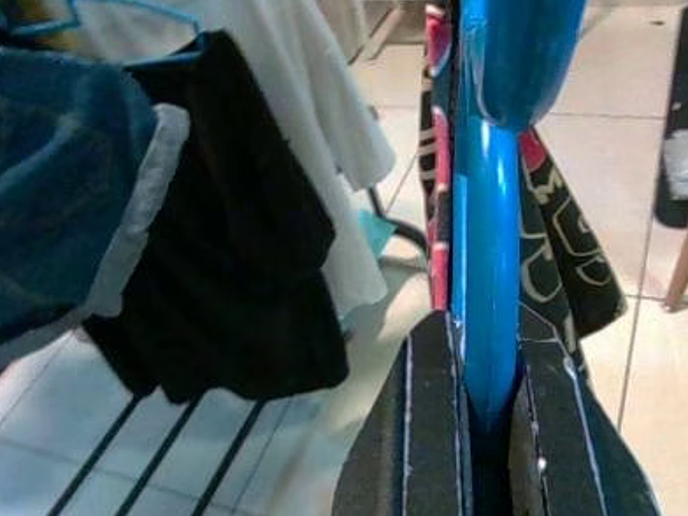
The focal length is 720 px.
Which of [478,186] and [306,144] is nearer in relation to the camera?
[478,186]

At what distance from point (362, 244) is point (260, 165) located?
1.195 ft

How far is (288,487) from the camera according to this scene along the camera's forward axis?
1.181 meters

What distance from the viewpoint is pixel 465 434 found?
0.076 m

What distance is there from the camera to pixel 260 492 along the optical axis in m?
1.189

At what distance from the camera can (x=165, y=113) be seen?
0.655m

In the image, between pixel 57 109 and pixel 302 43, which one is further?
pixel 302 43

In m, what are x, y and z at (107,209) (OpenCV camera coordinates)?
(-0.212, -0.044, 0.676)

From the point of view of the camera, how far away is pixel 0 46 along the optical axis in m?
0.730

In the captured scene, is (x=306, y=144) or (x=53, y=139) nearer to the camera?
(x=53, y=139)

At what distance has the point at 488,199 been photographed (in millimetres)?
87

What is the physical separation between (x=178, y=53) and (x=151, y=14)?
0.115 m

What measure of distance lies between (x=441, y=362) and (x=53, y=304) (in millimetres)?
687

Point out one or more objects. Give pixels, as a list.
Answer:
- hanger (495,195)

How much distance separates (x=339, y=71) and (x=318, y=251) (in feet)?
0.794

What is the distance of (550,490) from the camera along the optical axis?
68 millimetres

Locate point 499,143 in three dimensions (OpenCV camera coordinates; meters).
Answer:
(0.020, -0.015, 0.090)

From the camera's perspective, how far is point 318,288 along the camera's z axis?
0.969 metres
